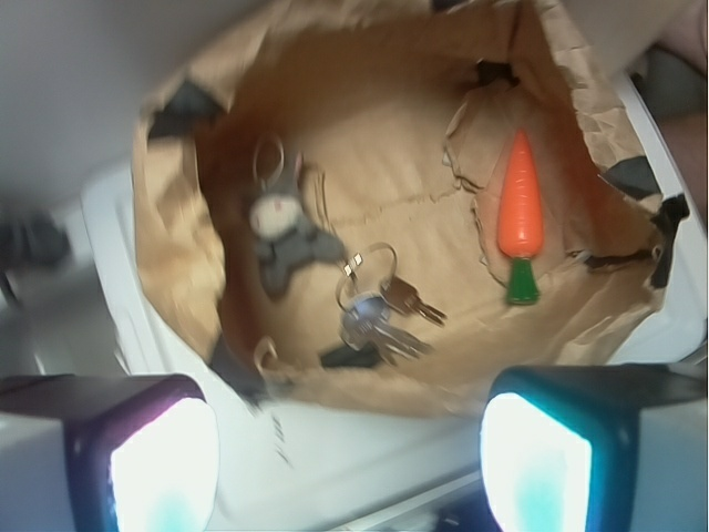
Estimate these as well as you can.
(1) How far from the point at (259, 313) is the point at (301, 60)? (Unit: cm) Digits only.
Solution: 16.6
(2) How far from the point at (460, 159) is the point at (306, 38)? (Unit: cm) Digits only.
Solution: 13.5
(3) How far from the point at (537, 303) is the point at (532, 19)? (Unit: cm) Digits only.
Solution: 16.3
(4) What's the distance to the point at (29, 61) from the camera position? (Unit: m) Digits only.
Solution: 0.176
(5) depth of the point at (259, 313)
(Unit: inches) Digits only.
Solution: 9.9
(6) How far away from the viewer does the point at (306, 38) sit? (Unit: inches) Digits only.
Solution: 7.9
